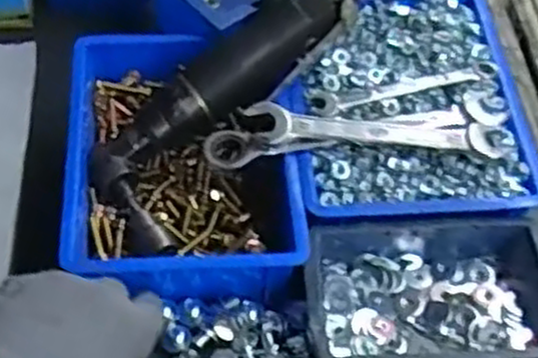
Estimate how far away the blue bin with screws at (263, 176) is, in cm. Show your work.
Endpoints: (183, 35), (183, 298)
Actual span ≈ 18.0 cm
Apparent span = 298 − 35 = 263 px
Focal length ≈ 770 px
Distance from the camera = focal length × actual span / apparent span = 770 × 18.0 / 263 = 52.7 cm
